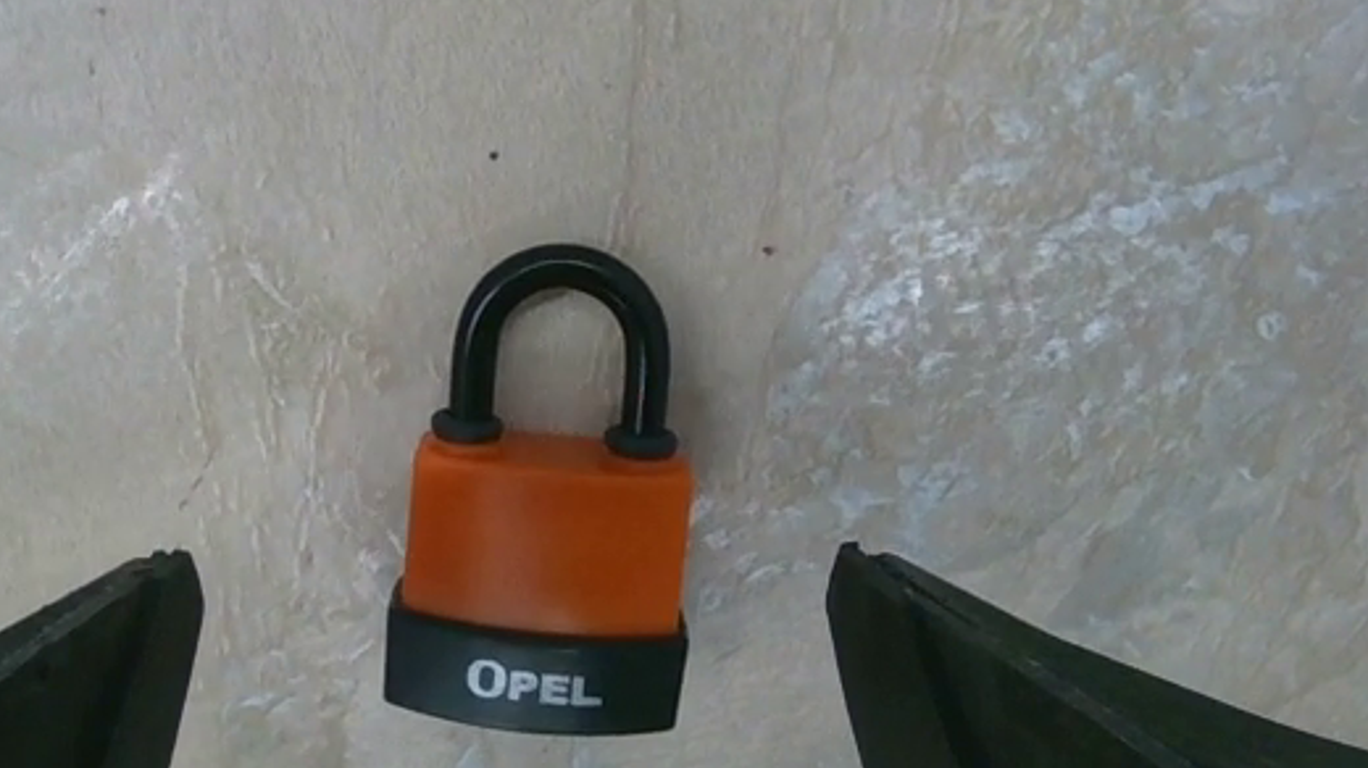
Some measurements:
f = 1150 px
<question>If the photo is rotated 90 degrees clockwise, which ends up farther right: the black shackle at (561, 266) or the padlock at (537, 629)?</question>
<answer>the black shackle</answer>
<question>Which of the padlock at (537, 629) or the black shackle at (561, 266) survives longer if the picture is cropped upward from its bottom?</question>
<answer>the black shackle</answer>
